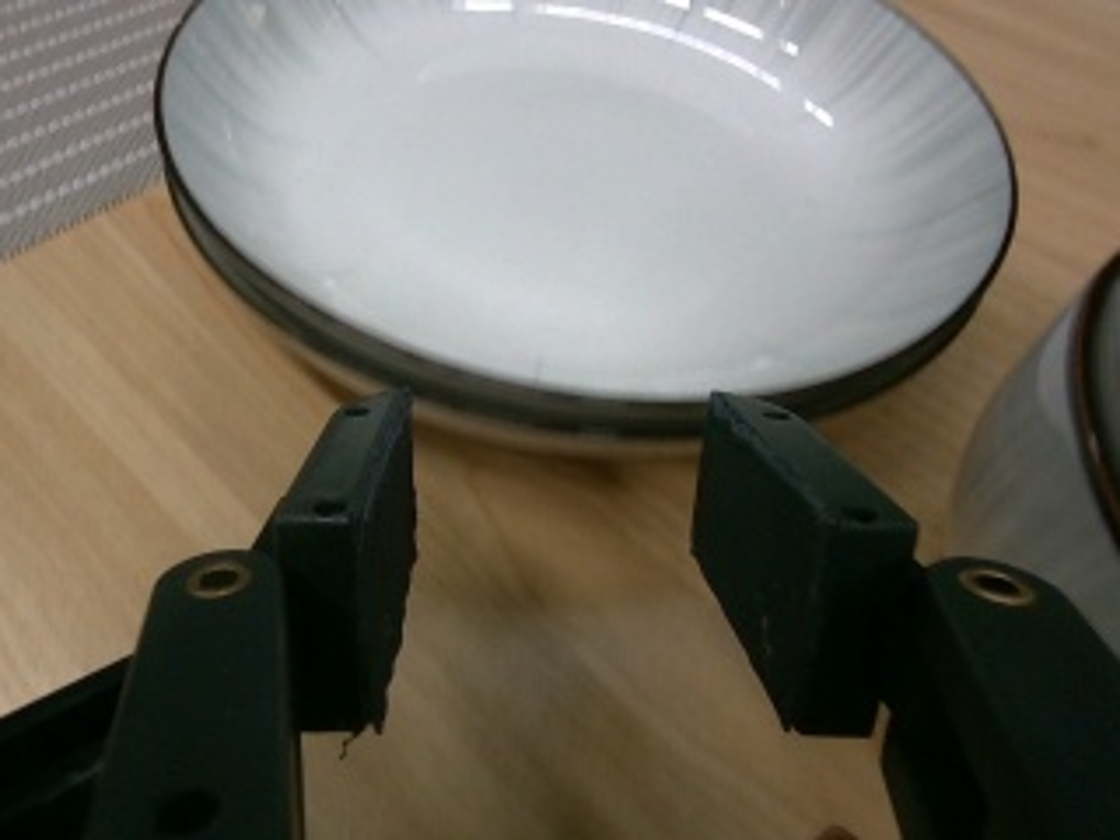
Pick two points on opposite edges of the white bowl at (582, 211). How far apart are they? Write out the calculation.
Physical span ~ 15.3 cm
Opposite edges: (183, 218), (1013, 218)
Apparent span = 1013 - 183 = 830 px
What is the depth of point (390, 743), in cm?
12.1
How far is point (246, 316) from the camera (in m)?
0.169
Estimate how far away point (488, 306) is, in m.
0.162
